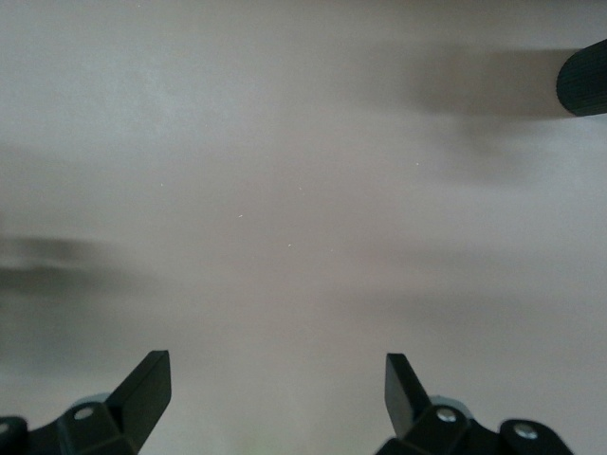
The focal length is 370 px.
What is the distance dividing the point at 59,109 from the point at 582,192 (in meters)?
0.813

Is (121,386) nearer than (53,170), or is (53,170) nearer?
(121,386)

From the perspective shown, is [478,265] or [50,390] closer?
[478,265]

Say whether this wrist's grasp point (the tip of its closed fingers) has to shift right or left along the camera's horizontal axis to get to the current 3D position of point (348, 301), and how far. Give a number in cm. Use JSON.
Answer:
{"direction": "right", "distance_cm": 8.1}

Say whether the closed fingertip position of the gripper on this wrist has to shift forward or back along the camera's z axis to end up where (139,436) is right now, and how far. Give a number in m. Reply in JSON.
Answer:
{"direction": "back", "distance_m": 0.043}

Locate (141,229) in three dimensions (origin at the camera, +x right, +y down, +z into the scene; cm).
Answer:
(-26.2, 0.1, 58.4)

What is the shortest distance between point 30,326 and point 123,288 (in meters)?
0.181

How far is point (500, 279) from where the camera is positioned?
1.947 feet

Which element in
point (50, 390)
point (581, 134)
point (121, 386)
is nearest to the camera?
point (121, 386)

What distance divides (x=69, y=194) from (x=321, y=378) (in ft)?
1.675

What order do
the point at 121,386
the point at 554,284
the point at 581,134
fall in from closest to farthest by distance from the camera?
the point at 121,386 → the point at 581,134 → the point at 554,284

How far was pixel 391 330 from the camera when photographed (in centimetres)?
61.3

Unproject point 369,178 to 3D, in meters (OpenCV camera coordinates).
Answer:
(0.098, -0.077, 0.565)

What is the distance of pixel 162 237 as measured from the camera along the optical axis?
0.586 metres

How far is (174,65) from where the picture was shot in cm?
53.6

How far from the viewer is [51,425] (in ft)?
0.359

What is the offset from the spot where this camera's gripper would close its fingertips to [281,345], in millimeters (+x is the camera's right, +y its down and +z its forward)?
(-31, 138, 457)

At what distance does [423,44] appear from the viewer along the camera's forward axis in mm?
526

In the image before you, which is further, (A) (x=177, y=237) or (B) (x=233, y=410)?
(B) (x=233, y=410)

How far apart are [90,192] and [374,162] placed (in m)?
0.446

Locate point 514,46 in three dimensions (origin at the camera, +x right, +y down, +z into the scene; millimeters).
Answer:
(301, -263, 525)

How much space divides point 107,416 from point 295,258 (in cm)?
48.4

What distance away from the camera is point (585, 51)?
0.484 meters

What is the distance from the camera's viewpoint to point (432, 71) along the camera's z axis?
533 mm

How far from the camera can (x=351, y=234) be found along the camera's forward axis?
582mm

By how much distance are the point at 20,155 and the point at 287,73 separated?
0.433 meters

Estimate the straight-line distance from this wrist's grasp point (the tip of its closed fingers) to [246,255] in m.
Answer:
0.436
